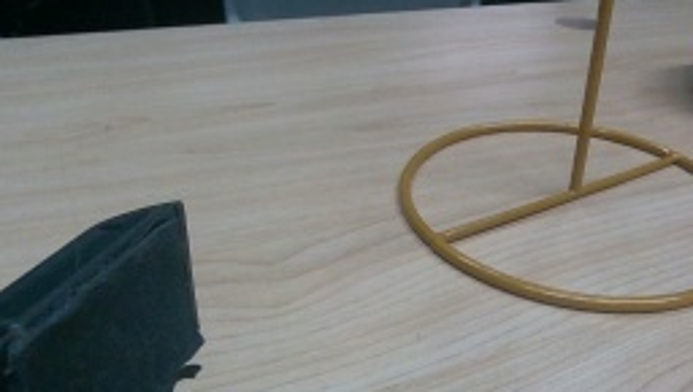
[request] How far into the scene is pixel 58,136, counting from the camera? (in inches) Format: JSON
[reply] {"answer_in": 13.3}
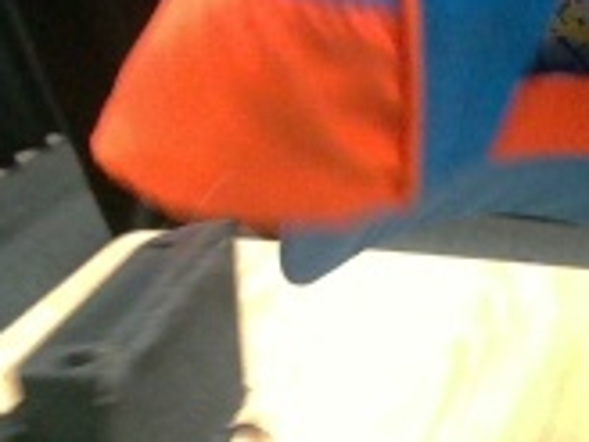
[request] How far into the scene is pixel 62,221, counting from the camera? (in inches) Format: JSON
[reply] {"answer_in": 90.1}
